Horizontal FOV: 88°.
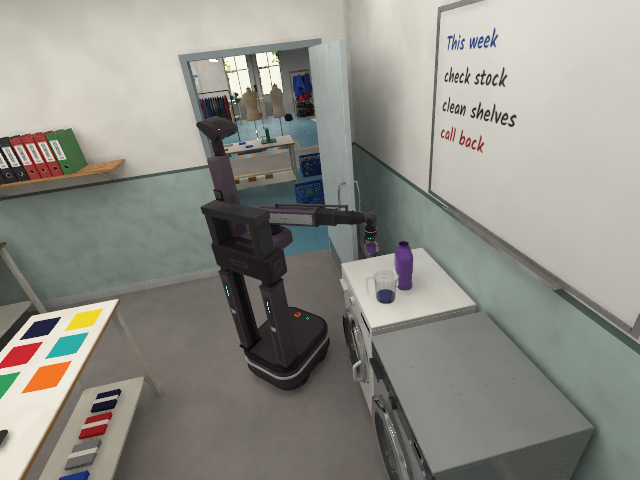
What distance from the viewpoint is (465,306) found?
5.426 ft

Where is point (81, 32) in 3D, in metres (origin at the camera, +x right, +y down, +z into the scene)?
(-1.825, -1.588, 2.535)

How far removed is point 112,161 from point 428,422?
3152mm

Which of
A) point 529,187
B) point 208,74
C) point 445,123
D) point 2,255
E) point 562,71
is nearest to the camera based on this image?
point 562,71

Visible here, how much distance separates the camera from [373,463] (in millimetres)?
1854

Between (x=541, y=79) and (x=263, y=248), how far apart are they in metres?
1.33

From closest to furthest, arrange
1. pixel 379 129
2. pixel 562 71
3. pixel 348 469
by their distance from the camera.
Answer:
1. pixel 562 71
2. pixel 348 469
3. pixel 379 129

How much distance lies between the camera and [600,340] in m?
1.03

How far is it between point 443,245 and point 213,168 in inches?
53.82

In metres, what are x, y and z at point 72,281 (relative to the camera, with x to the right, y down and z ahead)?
(-2.566, 0.430, 3.434)

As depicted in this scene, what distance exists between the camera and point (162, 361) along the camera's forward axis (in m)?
2.69

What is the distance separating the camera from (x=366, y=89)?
2.70m

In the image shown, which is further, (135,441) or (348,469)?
(135,441)

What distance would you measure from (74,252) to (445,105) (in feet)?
11.74

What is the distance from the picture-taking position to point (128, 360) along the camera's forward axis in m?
2.74

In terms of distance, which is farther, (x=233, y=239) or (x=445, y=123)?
(x=233, y=239)

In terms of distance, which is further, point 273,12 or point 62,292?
point 62,292

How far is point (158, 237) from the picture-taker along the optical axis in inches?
133.59

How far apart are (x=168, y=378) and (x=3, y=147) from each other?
216.2cm

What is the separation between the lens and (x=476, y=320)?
156.3 cm

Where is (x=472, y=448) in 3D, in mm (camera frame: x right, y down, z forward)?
(496, 678, 1078)

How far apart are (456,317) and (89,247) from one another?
3.43 m

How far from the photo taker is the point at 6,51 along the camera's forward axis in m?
2.50
